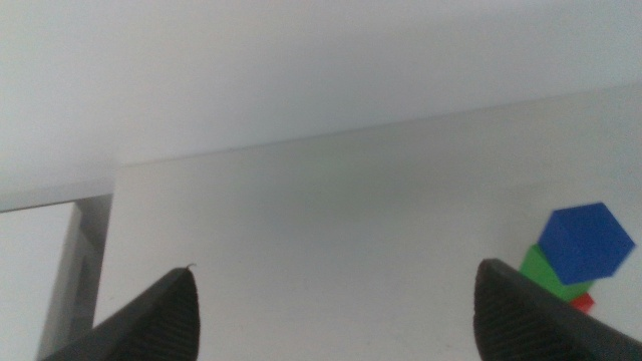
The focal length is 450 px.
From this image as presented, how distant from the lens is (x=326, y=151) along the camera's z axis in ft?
2.295

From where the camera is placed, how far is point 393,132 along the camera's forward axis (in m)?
0.719

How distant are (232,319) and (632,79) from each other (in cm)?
75.7

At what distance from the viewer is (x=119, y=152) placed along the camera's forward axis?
2.206 ft

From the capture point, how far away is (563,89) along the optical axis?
0.760m

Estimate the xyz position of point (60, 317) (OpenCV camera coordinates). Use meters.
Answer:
(-0.313, 0.165, 0.550)

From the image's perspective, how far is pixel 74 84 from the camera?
1.904 ft

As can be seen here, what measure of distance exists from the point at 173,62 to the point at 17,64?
0.587 feet

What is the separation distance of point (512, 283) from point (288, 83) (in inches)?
22.50

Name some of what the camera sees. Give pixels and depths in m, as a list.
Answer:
- blue cube (588,241): 0.394 m

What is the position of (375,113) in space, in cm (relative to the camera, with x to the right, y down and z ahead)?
(8.7, -10.5, 71.4)

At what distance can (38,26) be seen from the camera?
51.9 centimetres

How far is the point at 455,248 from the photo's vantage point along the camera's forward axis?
57.3 centimetres

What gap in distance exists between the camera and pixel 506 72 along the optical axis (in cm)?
70.7

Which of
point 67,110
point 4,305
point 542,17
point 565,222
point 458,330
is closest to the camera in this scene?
point 565,222

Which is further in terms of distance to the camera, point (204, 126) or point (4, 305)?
point (204, 126)

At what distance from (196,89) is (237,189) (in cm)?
14.9

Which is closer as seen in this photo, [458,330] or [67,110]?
[458,330]
